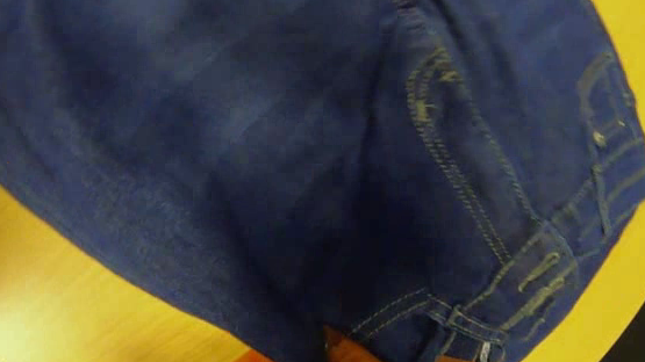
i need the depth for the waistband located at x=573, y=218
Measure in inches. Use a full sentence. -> The camera sees the waistband located at x=573, y=218 at a depth of 7.1 in.
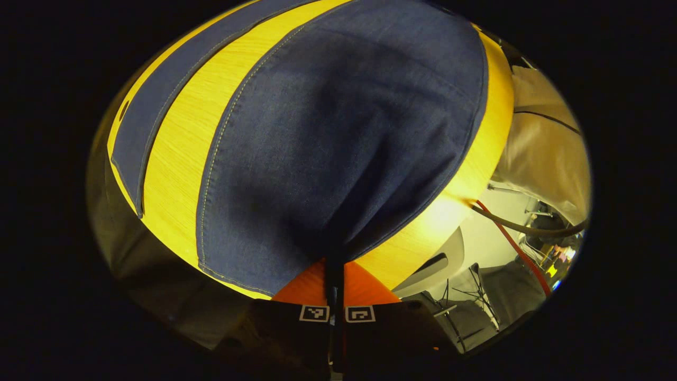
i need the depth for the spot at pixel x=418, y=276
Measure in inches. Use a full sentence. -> The camera sees the spot at pixel x=418, y=276 at a depth of 9.8 in.
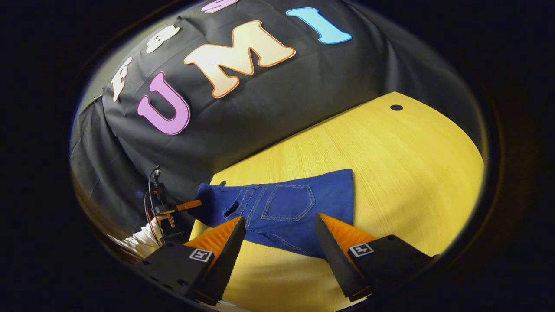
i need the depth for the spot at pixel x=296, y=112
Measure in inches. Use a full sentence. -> The camera sees the spot at pixel x=296, y=112 at a depth of 21.0 in.
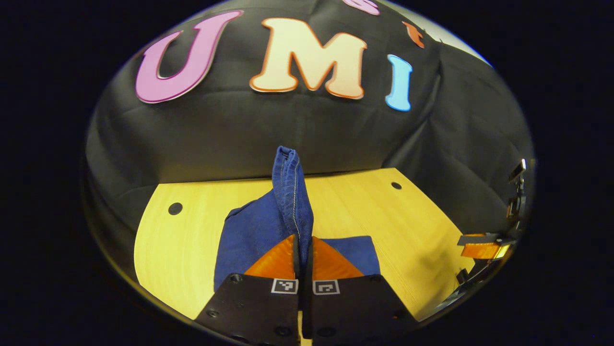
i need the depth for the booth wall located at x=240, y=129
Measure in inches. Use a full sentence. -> The camera sees the booth wall located at x=240, y=129 at a depth of 14.5 in.
